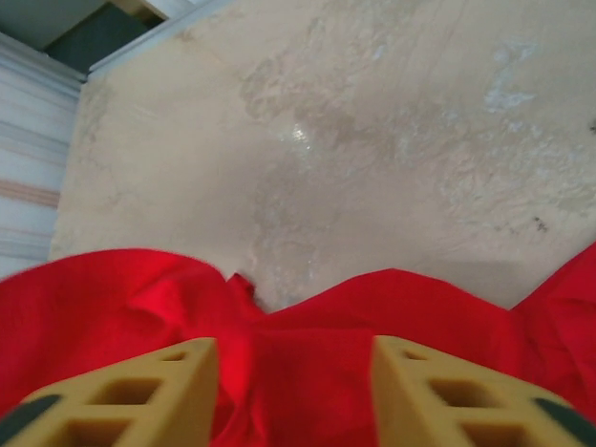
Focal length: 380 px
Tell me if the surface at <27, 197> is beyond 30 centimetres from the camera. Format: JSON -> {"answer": true}
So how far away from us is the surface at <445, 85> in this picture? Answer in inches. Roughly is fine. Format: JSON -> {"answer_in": 12}
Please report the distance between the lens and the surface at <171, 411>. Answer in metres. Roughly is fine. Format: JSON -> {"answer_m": 0.06}
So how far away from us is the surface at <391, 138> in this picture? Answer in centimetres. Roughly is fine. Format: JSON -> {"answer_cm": 33}
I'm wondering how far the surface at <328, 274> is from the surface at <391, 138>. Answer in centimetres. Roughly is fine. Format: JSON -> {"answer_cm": 13}
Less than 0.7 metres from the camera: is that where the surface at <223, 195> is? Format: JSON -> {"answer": true}
